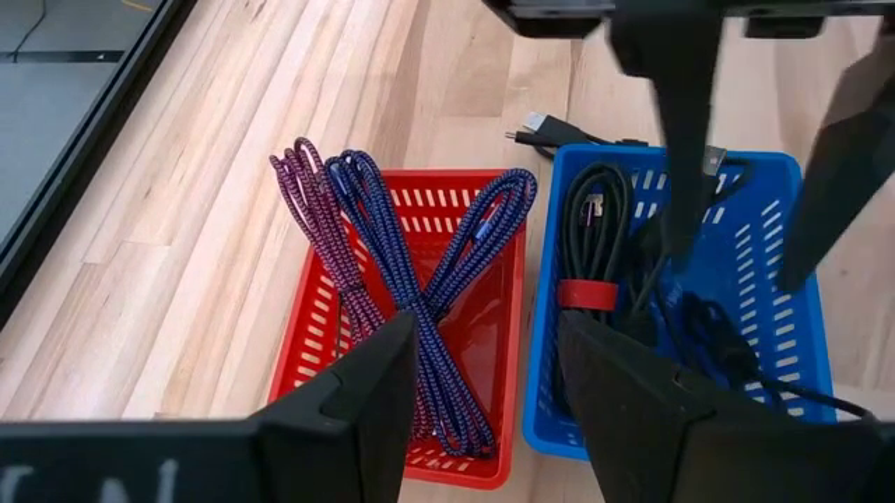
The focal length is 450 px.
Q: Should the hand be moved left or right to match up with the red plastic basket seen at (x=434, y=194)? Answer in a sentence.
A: Relative to my fingers, the red plastic basket seen at (x=434, y=194) is on my left.
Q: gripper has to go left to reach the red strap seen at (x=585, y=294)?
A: nope
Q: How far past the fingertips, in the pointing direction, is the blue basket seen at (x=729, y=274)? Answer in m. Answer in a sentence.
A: Ignoring sideways offset, the blue basket seen at (x=729, y=274) is ahead of the fingertips along the gripper's pointing direction by 0.134 m.
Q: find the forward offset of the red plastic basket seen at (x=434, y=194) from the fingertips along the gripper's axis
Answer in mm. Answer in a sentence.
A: Along the tool axis, the red plastic basket seen at (x=434, y=194) sits beyond the tool tip by 157 mm.
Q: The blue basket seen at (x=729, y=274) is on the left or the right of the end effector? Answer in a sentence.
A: With respect to the fingers, the blue basket seen at (x=729, y=274) is located on the right.
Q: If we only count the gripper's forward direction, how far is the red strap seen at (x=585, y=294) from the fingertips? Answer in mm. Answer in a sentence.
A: Only counting the approach direction, the red strap seen at (x=585, y=294) is forward of the fingertip plane by 97 mm.
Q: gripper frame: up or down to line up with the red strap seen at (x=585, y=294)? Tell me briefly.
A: Shift down.
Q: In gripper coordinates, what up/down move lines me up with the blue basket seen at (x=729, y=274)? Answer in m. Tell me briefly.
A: Go 0.039 m down.
